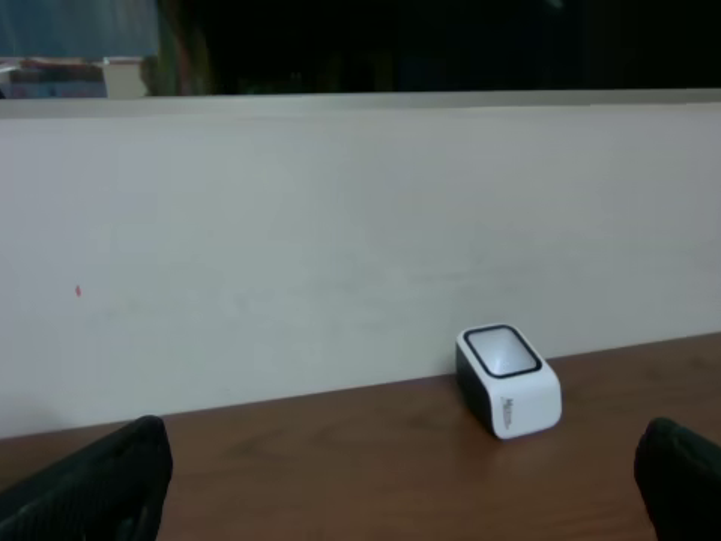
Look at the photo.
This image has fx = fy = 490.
How long would a straight line from point 675,275 to point 188,122 be? Measure in cm. A rough figure will do.
Answer:
71 centimeters
Quick one: depth of point 245,447? Measure in cm. A rough figure will do.
Answer:
55 centimeters
How do point 90,358 and point 675,275 compare, which is closer to the camera?
Answer:
point 90,358
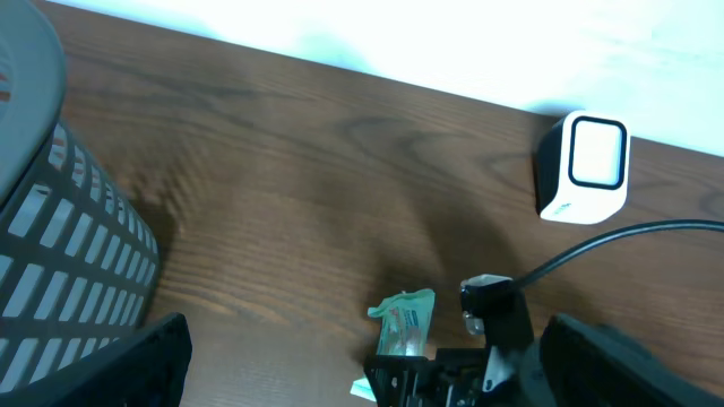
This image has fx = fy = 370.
How long would a straight line from point 259,153 to point 175,147 be? Measure in cm. A rough figure will do.
Answer:
10 centimeters
Quick one: depth of point 223,387? Measure in cm. A rough figure will do.
Answer:
36 centimeters
How do point 259,153 and point 160,292 compare, which is closer to the camera?
Answer:
point 160,292
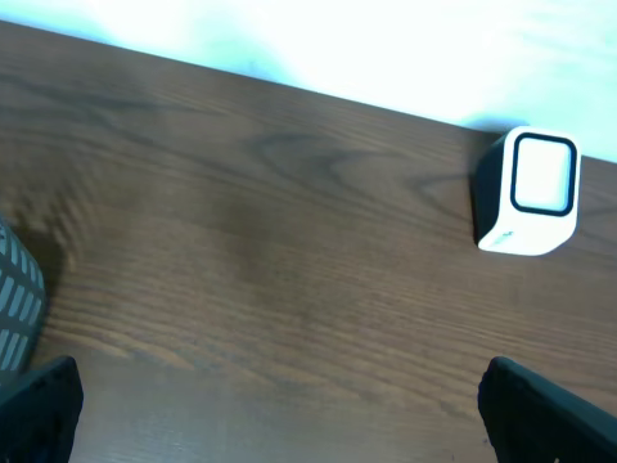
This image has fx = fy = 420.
How long would a straight line from point 333,172 to point 36,273 be? Measure in cm. A rough figure will do.
Answer:
32 centimeters
Quick one: depth of point 36,273? Measure in cm. A rough figure will do.
Answer:
34 centimeters
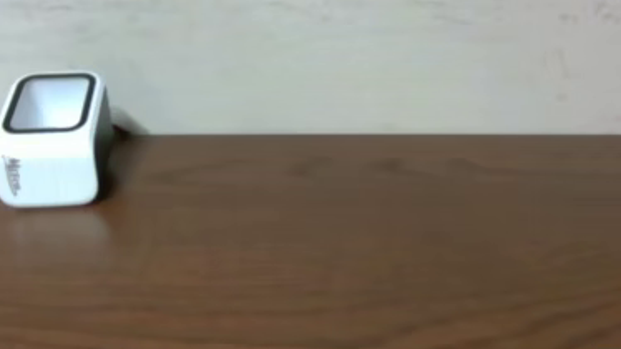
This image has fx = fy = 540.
How long would a straight line from point 396,248 to point 47,39 be? Measure in cm. A rough figure will do.
Answer:
42 centimeters
Quick one: depth of point 396,248? Measure in cm. A rough figure will do.
Answer:
43 centimeters
